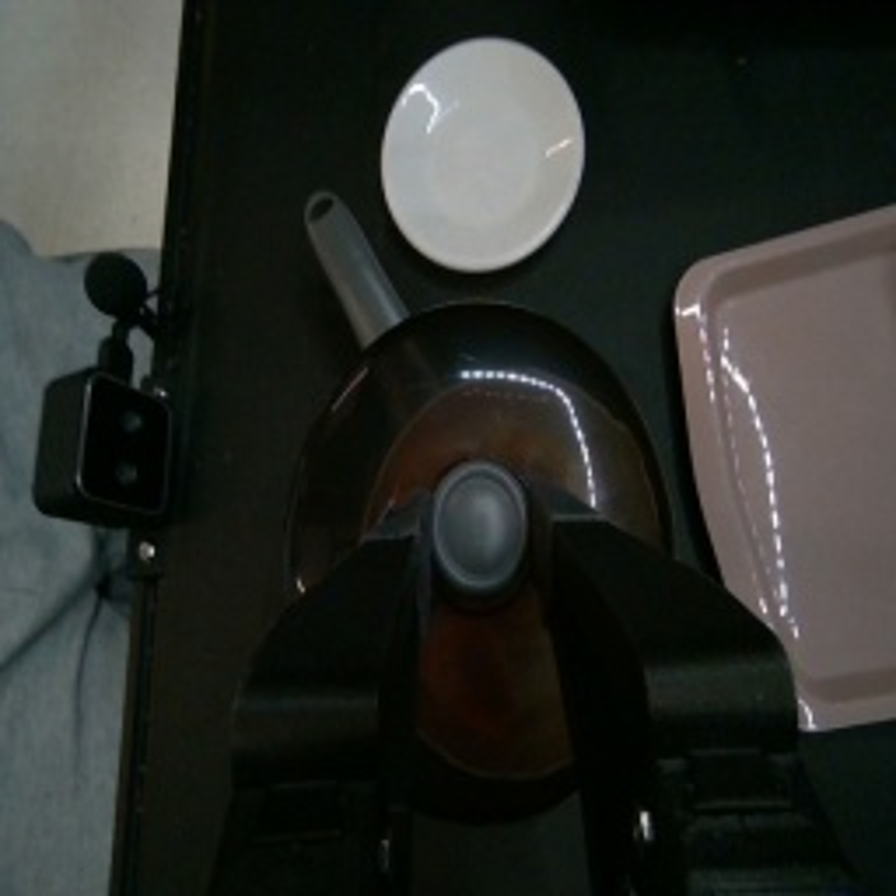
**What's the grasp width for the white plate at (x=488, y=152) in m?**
0.105 metres.

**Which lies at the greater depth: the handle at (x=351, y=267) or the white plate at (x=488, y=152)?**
The white plate.

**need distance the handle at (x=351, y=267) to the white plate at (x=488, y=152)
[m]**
0.094 metres.

